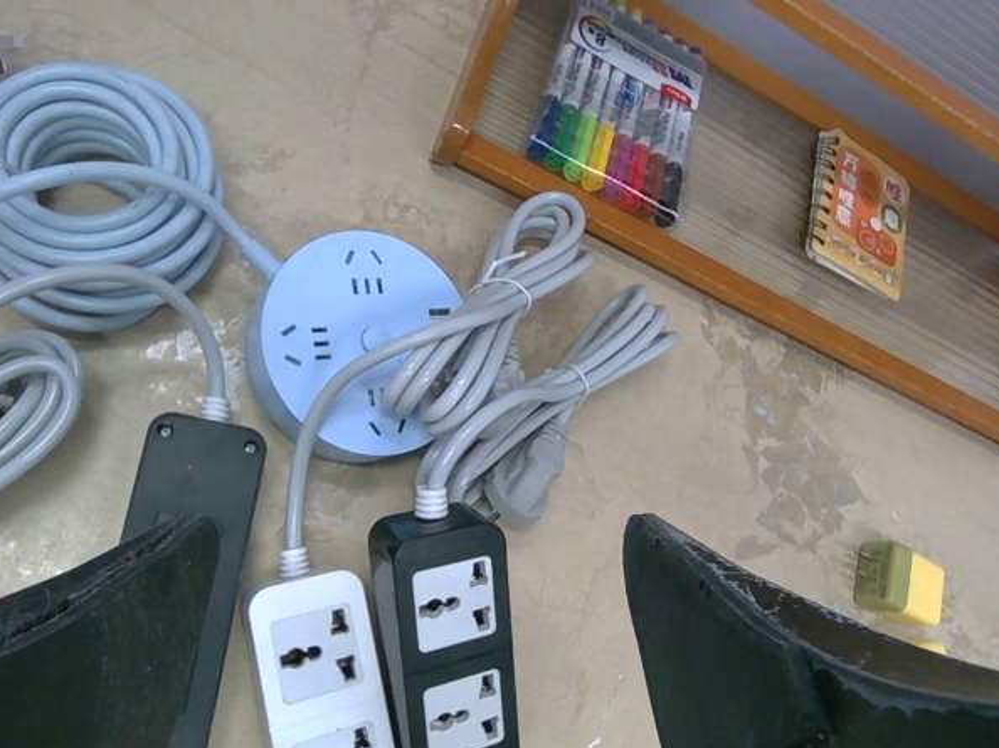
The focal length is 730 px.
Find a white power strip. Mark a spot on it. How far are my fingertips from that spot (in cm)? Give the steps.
Where the fingertips would meet: pixel (417, 533), depth ≈ 14.8 cm
White power strip: pixel (311, 708), depth ≈ 29.2 cm
Forward = object depth - fingertip depth = 29.2 - 14.8 = 14.4 cm
Right of the fingertips ≈ -5.0 cm
Down from the fingertips ≈ 9.6 cm
Straight-line distance = √(forward² + right² + down²) = √(14.4² + (-5.0)² + 9.6²) = 18.0 cm
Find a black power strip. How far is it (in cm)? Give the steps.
Position in the image: (454, 666)
Edge pixels: (384, 662), (512, 653)
Apparent size = √((512 - 384)² + (662 - 653)²) = 128 px
True size ≈ 5.3 cm
Distance from the camera = focal length × true size / apparent size = 730 × 5.3 / 128 = 30.2 cm
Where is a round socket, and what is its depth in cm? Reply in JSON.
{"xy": [345, 345], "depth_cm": 33.2}
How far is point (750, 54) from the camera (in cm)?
49.5
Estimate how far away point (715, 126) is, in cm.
48.0
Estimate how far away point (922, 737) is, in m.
0.055
